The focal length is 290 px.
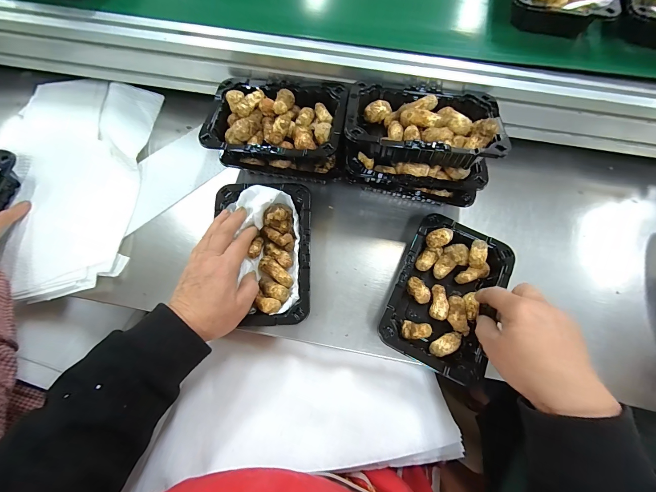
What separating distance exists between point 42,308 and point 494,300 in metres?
0.575

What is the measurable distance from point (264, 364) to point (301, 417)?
0.079 meters

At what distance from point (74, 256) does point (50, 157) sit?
7.62 inches

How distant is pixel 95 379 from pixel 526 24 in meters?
0.644

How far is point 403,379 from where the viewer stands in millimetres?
377

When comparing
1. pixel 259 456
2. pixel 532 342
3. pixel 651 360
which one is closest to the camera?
pixel 532 342

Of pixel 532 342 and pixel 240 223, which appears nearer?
pixel 532 342

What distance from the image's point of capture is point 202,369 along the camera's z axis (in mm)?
361

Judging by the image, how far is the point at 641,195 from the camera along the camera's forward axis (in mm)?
472

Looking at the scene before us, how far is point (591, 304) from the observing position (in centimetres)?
39.5

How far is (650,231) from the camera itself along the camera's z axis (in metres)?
0.441

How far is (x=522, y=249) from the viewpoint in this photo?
1.371 ft

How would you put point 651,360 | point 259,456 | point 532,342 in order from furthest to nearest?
1. point 651,360
2. point 259,456
3. point 532,342

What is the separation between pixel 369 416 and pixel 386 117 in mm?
382

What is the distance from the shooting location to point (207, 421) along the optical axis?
337 millimetres

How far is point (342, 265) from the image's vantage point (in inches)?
15.70

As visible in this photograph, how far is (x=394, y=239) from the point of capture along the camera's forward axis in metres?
0.417

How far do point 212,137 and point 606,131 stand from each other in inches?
22.67

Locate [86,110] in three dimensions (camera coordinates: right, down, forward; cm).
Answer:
(-39.6, -22.2, 47.2)

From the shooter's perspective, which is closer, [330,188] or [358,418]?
[358,418]

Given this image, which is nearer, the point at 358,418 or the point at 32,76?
the point at 358,418

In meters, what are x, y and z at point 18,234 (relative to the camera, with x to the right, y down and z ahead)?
(-0.425, -0.016, 0.395)

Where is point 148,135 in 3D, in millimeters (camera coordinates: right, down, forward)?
(-298, -184, 477)
